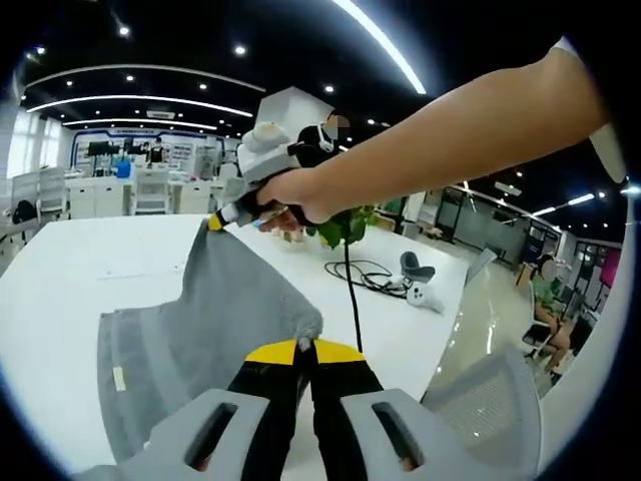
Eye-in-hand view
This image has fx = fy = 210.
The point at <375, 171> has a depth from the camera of 190 millimeters.
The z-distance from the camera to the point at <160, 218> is 822 millimeters.
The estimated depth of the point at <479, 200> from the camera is 4829 millimeters.
